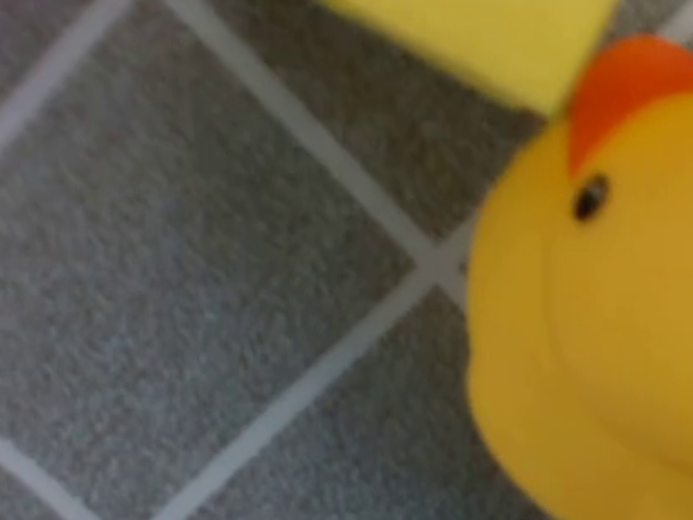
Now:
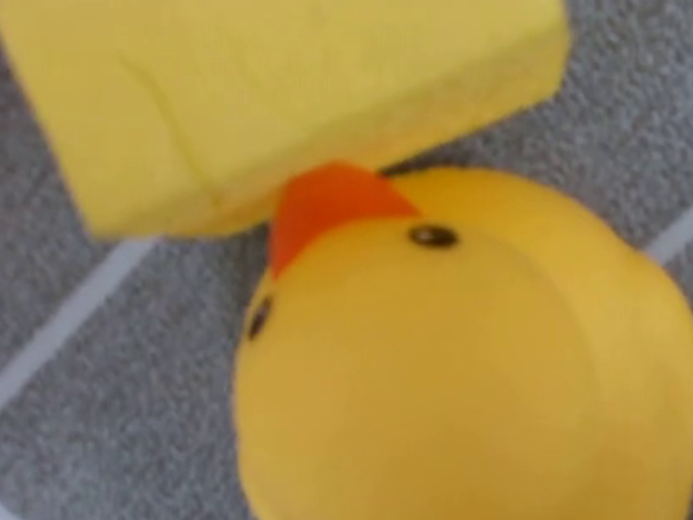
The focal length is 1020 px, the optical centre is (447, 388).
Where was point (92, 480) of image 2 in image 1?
[13, 331]
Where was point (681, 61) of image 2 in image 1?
out of view
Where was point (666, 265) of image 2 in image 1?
hidden
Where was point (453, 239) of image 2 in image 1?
moved
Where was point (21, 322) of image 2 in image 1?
out of view
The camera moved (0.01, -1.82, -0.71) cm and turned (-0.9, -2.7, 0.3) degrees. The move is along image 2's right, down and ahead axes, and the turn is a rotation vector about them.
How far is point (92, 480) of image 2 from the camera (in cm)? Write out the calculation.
Match in image 1: (13, 331)
Lens distortion: small
Corrected for the turn = (13, 331) rotated by (0.9, 2.7, -0.3) degrees = (68, 318)
Parallax in y = 318 - 480 = -162 px
Pixels from centre = 318 - 388 = -70 px
Depth = (focal length * move down - pixels from centre * move ahead) / parallax = (1020 * (-1.82) - (-70) * (-0.71)) / (-162) = (-1856.4 - 49.7) / (-162) = -1906.1 / (-162) = 11.8 cm
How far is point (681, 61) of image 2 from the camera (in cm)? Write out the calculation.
Match in image 1: out of view, so can't triangulate
Depth: about 10.2 cm
